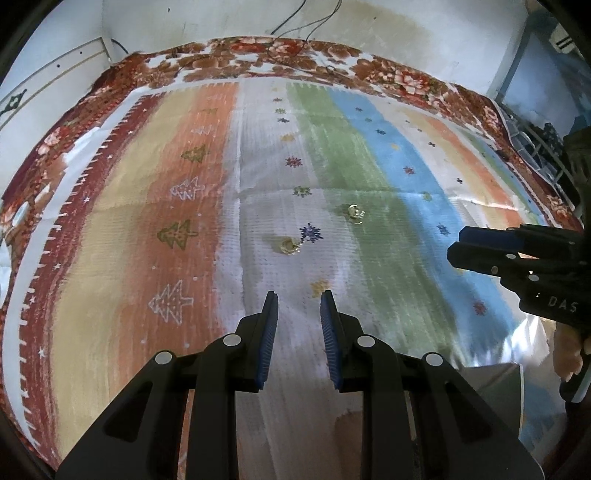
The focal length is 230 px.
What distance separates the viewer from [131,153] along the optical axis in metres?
0.265

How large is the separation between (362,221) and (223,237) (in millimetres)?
151

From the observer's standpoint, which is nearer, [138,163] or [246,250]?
[246,250]

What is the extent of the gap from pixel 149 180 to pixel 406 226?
33.0 cm

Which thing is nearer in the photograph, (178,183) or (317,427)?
(317,427)

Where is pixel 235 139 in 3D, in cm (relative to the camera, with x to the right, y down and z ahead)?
(-9.4, -15.3, 30.1)

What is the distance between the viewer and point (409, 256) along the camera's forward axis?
0.766 feet

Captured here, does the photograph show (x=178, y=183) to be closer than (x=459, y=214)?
Yes

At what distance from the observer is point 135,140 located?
0.930ft

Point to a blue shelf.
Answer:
[535, 122]

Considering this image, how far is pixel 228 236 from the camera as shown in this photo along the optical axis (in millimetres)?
210

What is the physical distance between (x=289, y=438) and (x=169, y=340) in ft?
0.385

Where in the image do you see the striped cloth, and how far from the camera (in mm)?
(207,206), 226 mm

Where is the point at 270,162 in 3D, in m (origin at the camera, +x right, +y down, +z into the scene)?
(-0.037, -0.106, 0.281)

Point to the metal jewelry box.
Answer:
(495, 391)

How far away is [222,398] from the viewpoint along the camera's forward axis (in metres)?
0.050

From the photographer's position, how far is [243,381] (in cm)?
6.3

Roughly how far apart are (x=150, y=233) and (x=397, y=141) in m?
0.435

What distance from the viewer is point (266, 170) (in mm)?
270

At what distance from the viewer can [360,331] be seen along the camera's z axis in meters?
0.087
